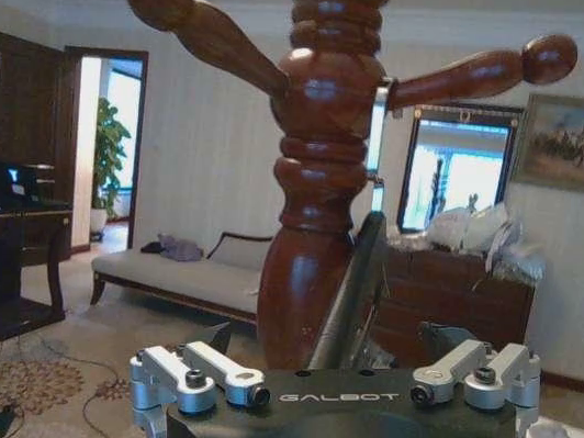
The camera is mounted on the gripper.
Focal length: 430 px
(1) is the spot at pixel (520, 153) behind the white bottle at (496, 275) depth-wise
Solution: There isn't a white bottle in this view.
